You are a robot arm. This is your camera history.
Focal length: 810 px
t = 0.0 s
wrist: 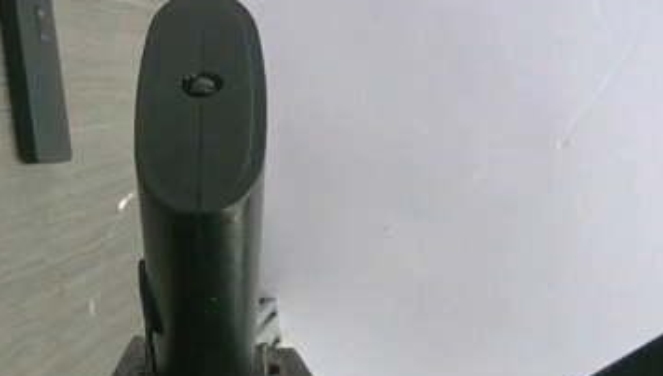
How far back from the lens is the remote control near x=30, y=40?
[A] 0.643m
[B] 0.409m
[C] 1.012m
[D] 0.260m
B

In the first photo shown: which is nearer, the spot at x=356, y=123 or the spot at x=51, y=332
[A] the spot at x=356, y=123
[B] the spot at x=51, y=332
B

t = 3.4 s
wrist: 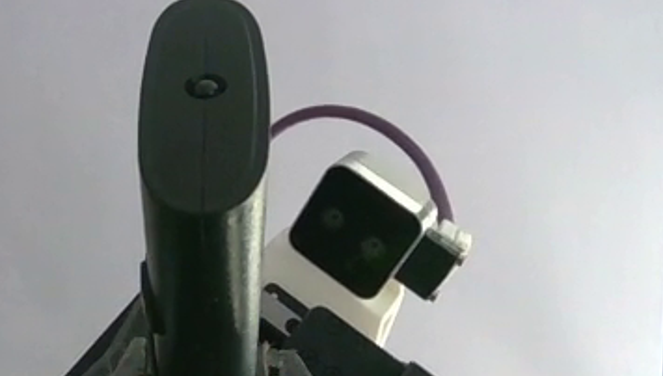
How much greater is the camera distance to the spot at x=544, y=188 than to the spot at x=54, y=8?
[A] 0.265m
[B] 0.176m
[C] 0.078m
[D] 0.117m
B

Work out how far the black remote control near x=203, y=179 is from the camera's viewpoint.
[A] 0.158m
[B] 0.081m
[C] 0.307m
B

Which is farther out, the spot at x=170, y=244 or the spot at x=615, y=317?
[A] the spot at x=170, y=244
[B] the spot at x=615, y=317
B

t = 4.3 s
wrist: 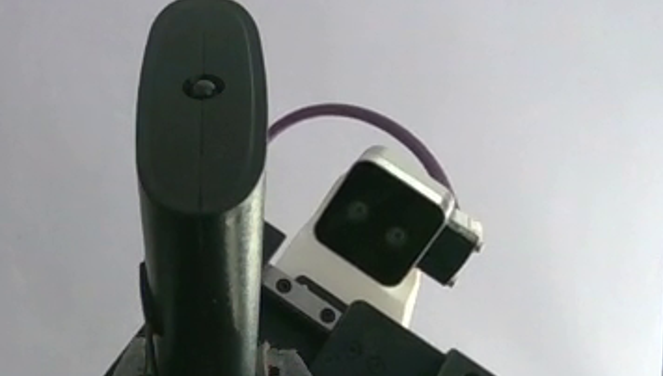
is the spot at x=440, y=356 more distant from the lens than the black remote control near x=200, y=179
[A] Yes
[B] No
A

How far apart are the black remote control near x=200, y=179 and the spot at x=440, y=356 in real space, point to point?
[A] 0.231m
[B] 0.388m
A

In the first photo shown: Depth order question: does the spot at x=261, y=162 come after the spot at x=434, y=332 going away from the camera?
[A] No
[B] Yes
A

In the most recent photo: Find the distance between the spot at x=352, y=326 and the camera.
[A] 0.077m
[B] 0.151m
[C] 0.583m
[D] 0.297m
D

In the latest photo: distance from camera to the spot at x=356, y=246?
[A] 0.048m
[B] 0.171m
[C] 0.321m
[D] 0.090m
C

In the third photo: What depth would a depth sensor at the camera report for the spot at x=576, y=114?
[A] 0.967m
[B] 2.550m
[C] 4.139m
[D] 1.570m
A

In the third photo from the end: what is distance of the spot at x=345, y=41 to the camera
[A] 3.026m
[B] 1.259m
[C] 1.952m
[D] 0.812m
D

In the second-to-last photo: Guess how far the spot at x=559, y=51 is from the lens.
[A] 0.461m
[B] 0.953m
B

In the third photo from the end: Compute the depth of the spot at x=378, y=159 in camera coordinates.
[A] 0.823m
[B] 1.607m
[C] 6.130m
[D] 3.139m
A

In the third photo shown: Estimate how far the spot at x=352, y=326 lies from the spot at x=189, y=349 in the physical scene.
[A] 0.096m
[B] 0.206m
B

